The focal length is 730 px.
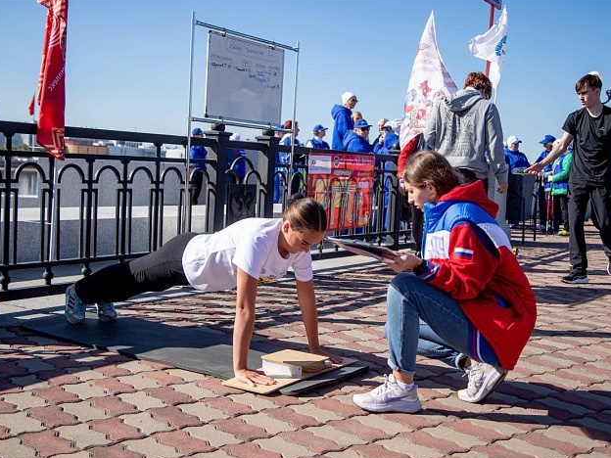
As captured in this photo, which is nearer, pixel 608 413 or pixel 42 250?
pixel 608 413

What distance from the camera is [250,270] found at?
151 inches

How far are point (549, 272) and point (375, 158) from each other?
8.77 ft

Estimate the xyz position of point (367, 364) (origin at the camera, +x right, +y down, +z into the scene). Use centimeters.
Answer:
(38, 83, 452)

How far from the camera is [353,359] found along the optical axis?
180 inches

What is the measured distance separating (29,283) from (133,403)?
150 inches

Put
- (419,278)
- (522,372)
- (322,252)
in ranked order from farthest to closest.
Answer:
(322,252), (522,372), (419,278)

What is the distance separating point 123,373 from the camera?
13.7 feet

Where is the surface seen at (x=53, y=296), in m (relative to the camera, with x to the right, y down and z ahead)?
(-2.17, 0.58, 6.32)

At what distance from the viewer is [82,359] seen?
440 cm

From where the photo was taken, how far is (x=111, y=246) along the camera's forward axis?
8.87 metres

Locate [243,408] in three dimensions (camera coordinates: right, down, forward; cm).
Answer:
(-31, 90, 367)

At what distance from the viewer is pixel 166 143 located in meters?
6.84

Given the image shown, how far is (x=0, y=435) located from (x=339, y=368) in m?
1.92

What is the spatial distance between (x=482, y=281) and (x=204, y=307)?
3.25 metres

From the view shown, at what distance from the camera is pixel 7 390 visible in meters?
3.76

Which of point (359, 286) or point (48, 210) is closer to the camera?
point (48, 210)

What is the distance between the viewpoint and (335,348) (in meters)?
5.02

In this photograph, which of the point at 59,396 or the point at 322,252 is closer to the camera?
the point at 59,396

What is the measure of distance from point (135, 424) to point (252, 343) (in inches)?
67.3

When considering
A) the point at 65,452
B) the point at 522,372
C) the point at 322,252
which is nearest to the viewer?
the point at 65,452

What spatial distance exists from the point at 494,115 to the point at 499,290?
388 cm

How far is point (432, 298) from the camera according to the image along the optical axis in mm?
3541
